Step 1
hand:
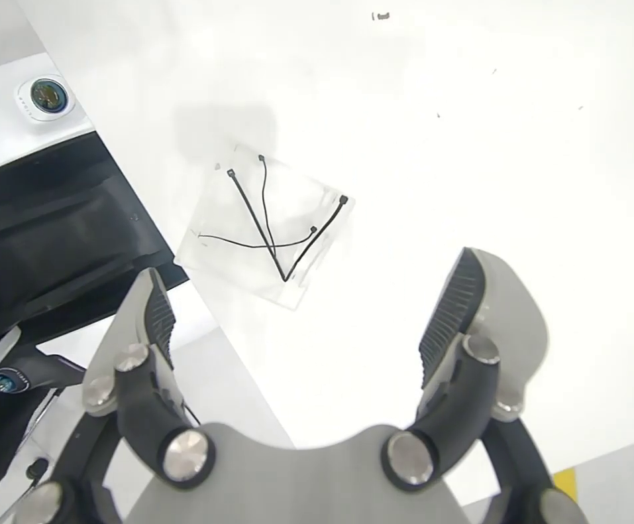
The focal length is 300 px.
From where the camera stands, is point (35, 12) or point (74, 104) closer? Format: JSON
{"value": "point (35, 12)"}

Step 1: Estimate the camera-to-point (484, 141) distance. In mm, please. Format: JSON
{"value_mm": 232}

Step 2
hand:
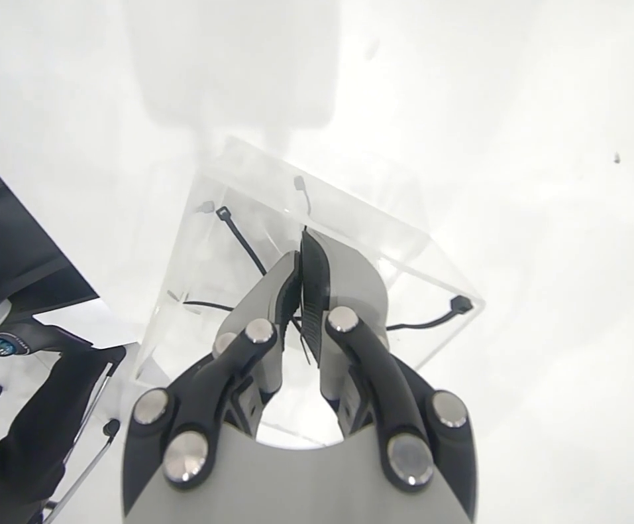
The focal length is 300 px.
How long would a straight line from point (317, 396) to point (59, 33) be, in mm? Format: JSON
{"value_mm": 199}

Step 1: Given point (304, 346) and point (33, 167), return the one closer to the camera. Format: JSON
{"value": "point (304, 346)"}

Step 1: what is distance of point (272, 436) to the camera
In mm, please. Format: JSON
{"value_mm": 1225}

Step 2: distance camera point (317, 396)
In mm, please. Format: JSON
{"value_mm": 181}

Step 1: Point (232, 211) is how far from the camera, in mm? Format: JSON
{"value_mm": 228}

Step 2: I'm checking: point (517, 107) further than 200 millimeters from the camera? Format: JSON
{"value": false}

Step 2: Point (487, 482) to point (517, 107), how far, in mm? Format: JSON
{"value_mm": 254}

